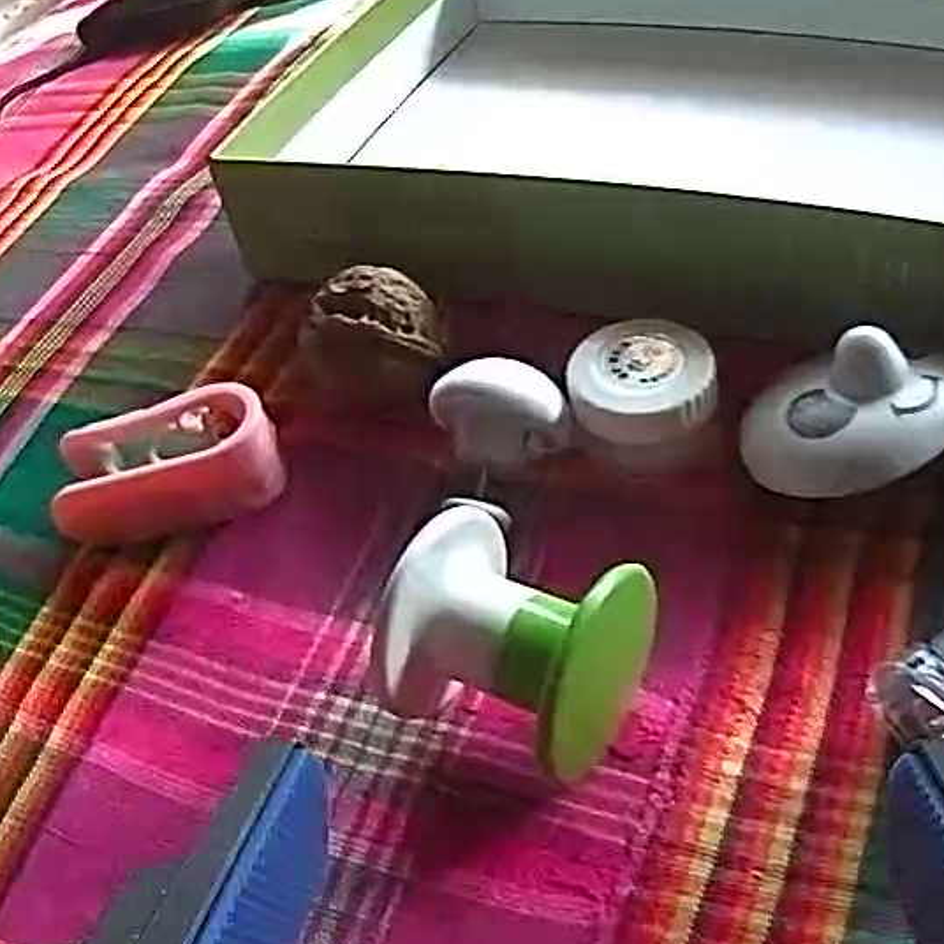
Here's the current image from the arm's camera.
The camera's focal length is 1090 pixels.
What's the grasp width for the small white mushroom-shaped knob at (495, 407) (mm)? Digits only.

22

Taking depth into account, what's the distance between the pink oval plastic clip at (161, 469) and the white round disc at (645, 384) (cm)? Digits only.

9.1

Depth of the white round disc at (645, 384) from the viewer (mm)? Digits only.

188

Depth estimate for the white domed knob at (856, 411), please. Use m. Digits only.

0.175

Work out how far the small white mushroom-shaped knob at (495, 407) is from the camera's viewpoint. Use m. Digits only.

0.189

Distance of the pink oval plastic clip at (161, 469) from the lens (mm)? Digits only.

192

